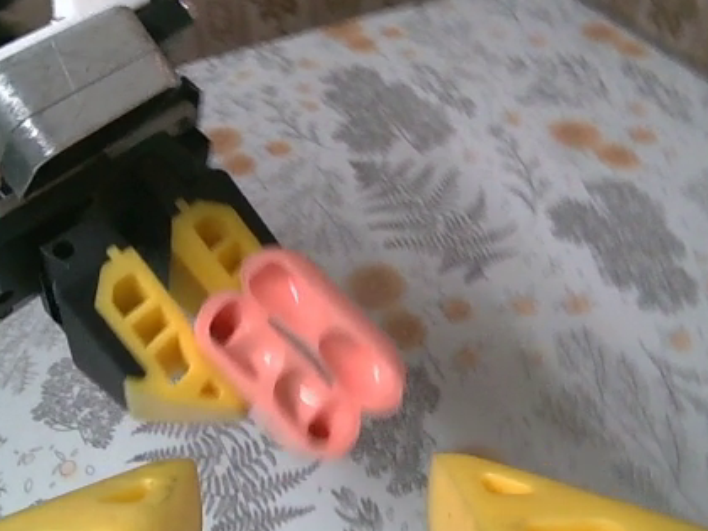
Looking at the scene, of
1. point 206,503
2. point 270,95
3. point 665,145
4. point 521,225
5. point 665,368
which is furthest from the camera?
point 270,95

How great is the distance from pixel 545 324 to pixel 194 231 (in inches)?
11.44

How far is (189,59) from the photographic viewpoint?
74.1 cm

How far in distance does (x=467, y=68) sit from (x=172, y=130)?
1.569 feet

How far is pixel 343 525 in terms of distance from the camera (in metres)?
0.350

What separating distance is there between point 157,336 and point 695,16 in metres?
0.664

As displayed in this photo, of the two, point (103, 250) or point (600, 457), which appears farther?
point (600, 457)

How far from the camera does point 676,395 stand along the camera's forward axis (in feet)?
1.309

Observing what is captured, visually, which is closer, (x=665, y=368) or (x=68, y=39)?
(x=68, y=39)

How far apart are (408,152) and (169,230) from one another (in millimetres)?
377

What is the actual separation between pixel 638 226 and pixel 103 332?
1.366 ft

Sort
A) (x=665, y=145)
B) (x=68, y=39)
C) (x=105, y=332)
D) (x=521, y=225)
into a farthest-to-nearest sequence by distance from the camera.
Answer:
(x=665, y=145) → (x=521, y=225) → (x=105, y=332) → (x=68, y=39)

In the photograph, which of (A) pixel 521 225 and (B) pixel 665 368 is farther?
(A) pixel 521 225

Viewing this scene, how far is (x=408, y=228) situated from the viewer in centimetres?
49.6

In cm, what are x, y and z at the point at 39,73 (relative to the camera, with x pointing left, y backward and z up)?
(7.1, -14.2, 4.4)

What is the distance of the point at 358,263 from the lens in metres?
0.473

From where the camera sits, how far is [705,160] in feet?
1.774

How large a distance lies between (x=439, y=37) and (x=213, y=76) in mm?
238

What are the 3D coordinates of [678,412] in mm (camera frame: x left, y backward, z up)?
(-184, -391, -83)

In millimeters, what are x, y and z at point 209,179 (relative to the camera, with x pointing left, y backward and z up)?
(47, -212, 28)

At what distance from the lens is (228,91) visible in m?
0.628

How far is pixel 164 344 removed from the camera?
0.631ft

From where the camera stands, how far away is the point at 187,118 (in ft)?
0.747
